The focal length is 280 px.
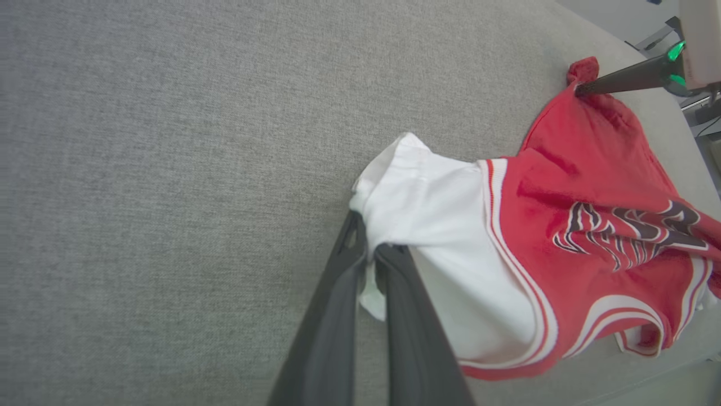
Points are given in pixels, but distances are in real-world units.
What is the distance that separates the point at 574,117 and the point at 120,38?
35.3 centimetres

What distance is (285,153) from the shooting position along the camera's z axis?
0.502 ft

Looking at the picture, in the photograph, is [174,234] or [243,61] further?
[243,61]

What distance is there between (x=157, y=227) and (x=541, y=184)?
249 millimetres

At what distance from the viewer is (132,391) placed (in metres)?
0.112

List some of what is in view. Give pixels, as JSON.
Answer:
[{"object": "white sleeve", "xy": [440, 208]}]

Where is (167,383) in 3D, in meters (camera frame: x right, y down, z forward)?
(-0.085, 0.084, 0.117)

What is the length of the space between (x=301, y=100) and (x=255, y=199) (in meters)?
0.065

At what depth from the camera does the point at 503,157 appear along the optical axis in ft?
0.671

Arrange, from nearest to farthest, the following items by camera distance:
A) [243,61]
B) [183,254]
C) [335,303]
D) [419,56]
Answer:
[335,303], [183,254], [243,61], [419,56]

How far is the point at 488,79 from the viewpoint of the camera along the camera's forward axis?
0.230 m

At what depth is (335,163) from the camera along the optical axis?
0.531 ft

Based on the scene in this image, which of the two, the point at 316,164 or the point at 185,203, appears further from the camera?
the point at 316,164

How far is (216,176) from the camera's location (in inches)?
5.45

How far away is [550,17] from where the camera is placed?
1.084 feet

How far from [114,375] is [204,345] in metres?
0.037

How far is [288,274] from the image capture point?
0.464 feet

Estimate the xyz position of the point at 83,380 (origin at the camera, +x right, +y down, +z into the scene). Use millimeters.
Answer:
(-116, 79, 107)
